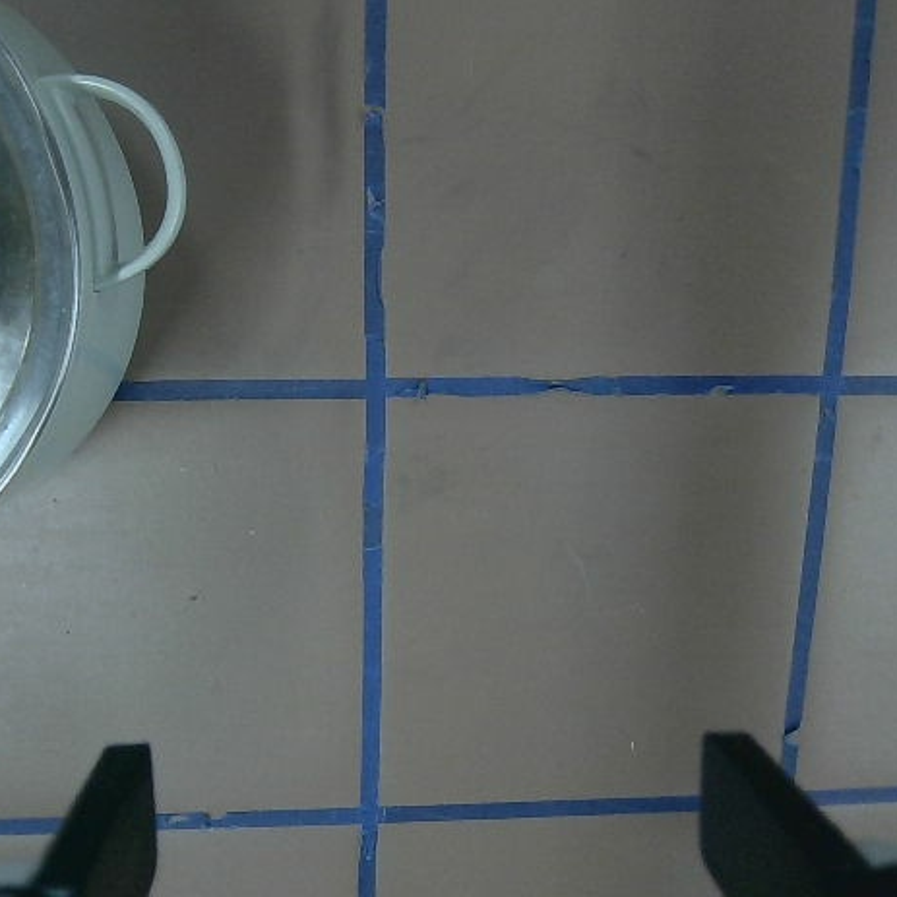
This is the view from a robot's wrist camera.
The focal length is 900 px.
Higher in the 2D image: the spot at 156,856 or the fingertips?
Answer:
the fingertips
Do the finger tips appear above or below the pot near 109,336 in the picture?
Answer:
below
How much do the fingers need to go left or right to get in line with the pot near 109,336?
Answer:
108 mm to the left
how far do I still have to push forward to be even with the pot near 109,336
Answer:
200 mm
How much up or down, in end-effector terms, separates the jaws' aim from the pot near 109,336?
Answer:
73 mm up
